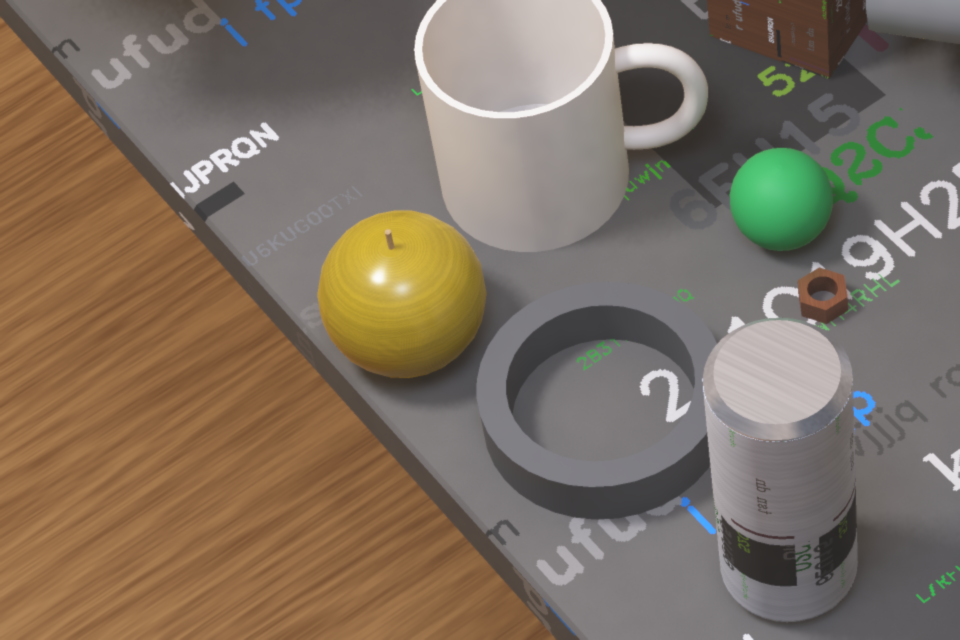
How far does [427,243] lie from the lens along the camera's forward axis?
47.98 inches

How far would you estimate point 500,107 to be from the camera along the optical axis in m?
1.328

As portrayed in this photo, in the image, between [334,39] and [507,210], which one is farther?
[334,39]

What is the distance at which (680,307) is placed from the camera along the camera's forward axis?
1232mm

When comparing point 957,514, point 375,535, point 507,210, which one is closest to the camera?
point 957,514

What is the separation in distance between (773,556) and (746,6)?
0.293 meters

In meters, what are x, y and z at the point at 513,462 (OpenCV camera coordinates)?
(0.013, 0.056, 1.198)

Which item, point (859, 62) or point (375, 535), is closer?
point (859, 62)

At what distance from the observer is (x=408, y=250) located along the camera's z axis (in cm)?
121.6

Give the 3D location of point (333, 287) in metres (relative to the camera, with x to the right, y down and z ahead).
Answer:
(-0.059, -0.013, 1.222)

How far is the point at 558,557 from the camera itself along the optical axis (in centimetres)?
119.7

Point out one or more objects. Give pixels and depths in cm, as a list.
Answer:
- nut (818, 284): 125.5 cm
- mug (552, 147): 123.5 cm

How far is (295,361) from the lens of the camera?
7.942 ft

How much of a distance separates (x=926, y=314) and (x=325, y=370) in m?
0.253

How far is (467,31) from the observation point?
128.1cm

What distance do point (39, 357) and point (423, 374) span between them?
125.8cm

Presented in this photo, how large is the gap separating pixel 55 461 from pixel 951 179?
1239 mm

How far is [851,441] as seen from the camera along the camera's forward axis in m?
1.095
